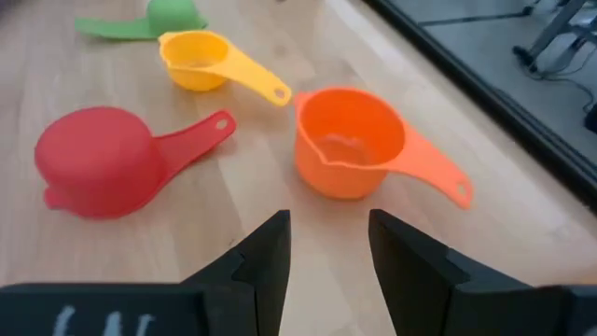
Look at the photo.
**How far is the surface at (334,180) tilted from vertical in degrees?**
5

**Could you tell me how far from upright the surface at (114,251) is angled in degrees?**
90

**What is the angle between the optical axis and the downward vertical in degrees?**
38

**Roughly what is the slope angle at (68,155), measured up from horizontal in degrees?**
8

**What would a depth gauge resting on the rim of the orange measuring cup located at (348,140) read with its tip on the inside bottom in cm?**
5

